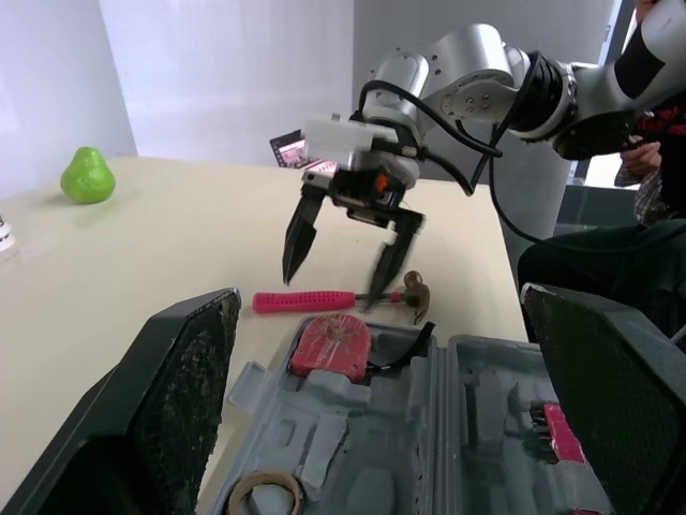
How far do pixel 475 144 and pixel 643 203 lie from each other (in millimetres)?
867

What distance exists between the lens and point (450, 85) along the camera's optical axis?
32.6cm

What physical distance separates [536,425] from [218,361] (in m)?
0.250

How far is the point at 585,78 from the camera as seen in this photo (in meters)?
0.354

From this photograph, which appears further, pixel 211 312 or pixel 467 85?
pixel 467 85

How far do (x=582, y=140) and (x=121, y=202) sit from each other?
0.642 m

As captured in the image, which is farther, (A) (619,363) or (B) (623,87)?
(B) (623,87)

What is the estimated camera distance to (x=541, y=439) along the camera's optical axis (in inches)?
10.22

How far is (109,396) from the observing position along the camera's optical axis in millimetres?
59

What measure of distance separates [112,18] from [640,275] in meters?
1.238

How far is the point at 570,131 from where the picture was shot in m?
0.364

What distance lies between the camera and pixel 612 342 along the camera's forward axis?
0.070 metres

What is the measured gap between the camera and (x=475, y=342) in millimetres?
339

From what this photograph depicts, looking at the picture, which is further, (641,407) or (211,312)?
(211,312)

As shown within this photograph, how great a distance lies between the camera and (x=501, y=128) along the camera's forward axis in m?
0.351

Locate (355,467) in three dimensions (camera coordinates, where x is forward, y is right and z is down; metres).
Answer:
(0.250, 0.005, 0.124)

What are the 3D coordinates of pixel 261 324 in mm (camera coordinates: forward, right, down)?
(385, -78, 61)
